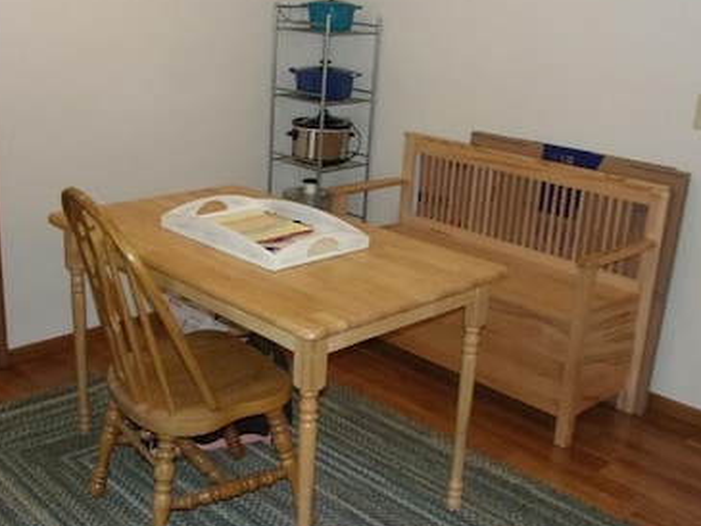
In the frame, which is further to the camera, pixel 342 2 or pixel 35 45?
pixel 342 2

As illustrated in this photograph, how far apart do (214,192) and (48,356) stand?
3.53 feet

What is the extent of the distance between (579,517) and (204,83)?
7.21ft

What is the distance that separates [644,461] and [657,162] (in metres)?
1.02

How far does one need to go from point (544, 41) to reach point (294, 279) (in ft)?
5.61

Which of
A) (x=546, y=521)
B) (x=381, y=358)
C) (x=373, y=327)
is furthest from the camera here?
(x=381, y=358)

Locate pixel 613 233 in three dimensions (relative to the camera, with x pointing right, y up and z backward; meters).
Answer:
(0.92, 0.11, -3.13)

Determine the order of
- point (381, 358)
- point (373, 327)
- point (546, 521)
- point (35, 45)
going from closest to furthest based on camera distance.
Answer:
point (373, 327), point (546, 521), point (35, 45), point (381, 358)

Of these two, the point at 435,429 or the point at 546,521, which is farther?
the point at 435,429

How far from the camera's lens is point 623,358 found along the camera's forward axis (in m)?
3.13

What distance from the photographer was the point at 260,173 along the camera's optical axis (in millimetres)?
3960

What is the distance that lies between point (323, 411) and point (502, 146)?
1.25 metres

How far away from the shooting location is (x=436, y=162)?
11.9ft

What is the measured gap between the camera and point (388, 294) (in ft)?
6.72

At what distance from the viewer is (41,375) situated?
3213 millimetres

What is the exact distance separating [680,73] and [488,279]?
125 centimetres

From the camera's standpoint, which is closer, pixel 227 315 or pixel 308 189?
pixel 227 315

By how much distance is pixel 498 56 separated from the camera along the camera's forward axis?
11.3ft

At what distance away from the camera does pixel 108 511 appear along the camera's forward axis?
7.95 feet

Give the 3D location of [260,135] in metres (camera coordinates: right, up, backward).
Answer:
(-0.40, 0.57, -3.90)

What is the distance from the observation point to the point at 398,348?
11.7 feet

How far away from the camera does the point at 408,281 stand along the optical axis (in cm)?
215

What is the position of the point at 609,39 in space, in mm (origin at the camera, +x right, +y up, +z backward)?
(911, 789, -3135)
